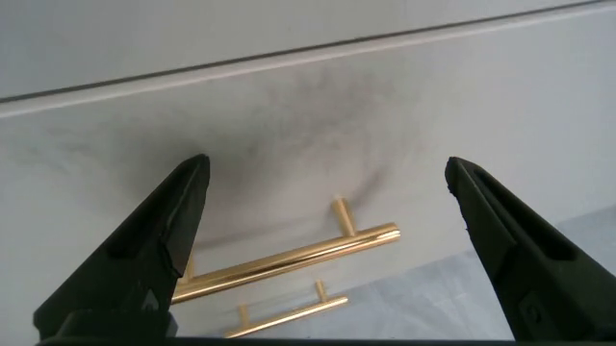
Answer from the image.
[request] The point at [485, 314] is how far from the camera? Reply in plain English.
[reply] Depth: 0.578 meters.
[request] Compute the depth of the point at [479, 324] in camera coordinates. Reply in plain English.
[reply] Estimated at 0.570 meters.
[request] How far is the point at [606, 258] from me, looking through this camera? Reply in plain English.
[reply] Roughly 0.612 meters.
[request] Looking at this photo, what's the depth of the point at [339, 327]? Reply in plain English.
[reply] It's roughly 0.570 meters from the lens.
